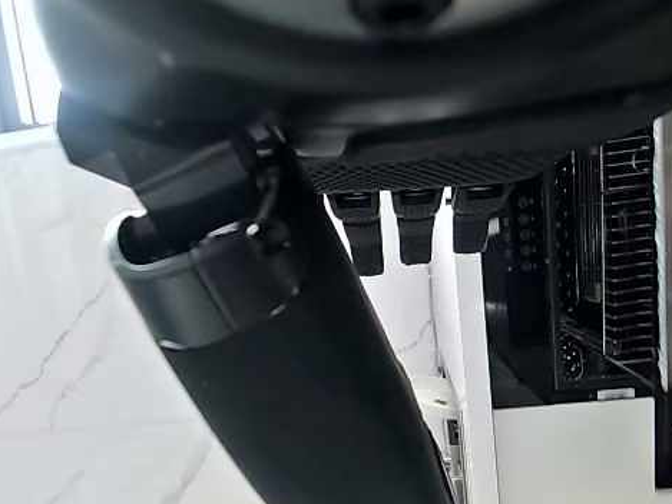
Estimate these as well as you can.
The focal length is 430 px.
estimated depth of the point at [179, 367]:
6.4 centimeters
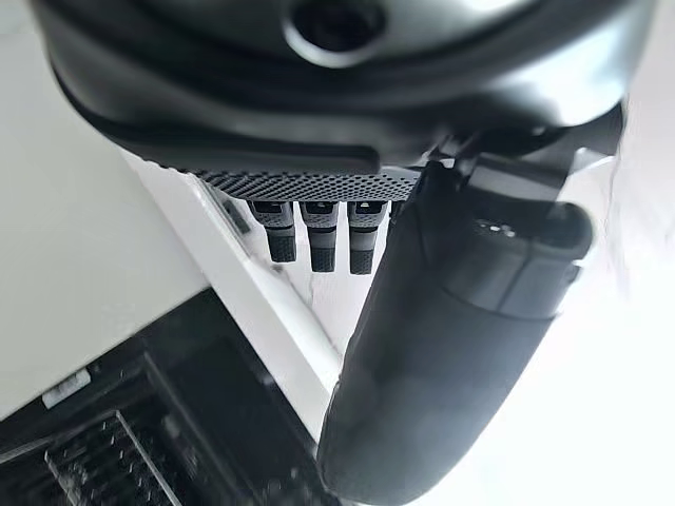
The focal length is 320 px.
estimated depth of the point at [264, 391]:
35.2 centimeters
